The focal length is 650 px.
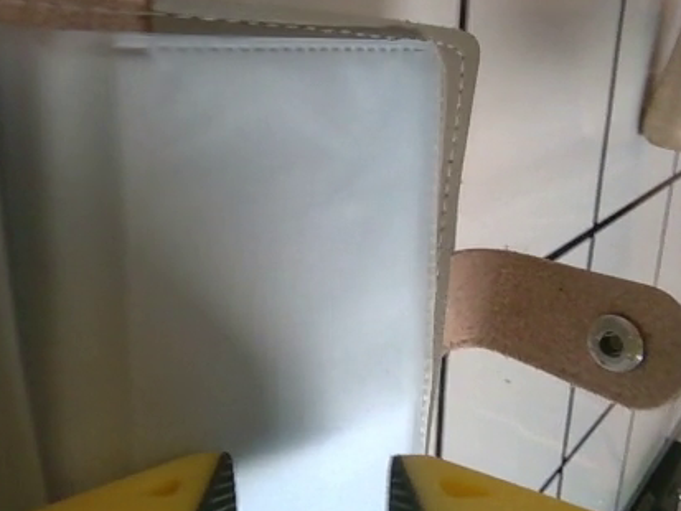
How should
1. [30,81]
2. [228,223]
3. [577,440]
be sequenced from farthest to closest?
[577,440], [228,223], [30,81]

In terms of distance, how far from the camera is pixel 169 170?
0.256 feet

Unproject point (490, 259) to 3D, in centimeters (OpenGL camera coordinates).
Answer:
(3.0, -0.1, -13.2)

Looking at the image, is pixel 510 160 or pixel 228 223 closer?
pixel 228 223

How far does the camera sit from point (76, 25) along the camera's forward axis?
7.0cm

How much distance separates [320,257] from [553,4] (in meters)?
0.113

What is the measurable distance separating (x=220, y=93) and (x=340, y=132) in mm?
21

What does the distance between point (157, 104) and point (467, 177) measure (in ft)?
0.312

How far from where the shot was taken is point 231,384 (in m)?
0.093

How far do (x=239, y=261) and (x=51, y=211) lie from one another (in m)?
0.027

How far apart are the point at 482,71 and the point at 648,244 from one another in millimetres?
189

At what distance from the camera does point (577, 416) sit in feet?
0.898

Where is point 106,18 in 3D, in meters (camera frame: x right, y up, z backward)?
(-0.027, 0.027, -0.072)

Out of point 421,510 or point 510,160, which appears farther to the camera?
point 510,160

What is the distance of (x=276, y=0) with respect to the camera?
0.097m

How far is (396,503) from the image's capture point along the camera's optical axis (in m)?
0.087

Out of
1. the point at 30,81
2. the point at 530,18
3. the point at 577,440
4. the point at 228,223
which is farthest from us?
the point at 577,440

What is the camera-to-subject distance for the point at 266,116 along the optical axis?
0.086 m

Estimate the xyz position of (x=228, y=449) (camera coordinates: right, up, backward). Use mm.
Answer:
(-17, -29, -96)

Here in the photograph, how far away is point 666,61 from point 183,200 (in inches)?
9.48

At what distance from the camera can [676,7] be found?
0.830ft

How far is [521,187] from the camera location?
0.593 ft

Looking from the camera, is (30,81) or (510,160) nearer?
(30,81)
